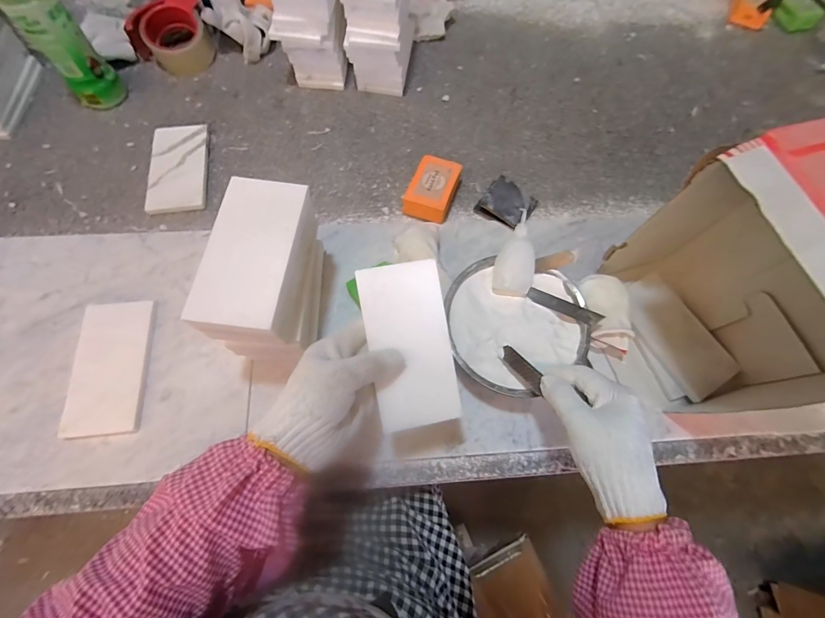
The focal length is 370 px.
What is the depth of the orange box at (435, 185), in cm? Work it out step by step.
Opposite edges: (441, 158), (419, 219)
Physical span ~ 9.2 cm
Apparent span = sqrt((441 - 419)**2 + (219 - 158)**2) = 65 px
Depth = focal length * physical span / apparent span = 370 * 9.2 / 65 = 52.4 cm
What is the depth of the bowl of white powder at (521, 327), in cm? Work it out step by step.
Opposite edges: (446, 320), (598, 320)
Physical span ~ 17.7 cm
Apparent span = 598 - 446 = 152 px
Depth = focal length * physical span / apparent span = 370 * 17.7 / 152 = 43.1 cm
